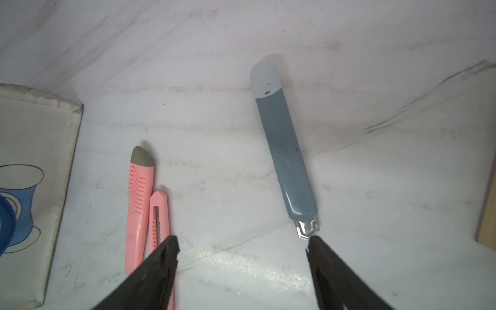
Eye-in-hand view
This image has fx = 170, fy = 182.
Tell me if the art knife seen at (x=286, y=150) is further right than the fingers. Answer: Yes.
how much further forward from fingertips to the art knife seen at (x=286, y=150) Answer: About 8 centimetres, forward only.
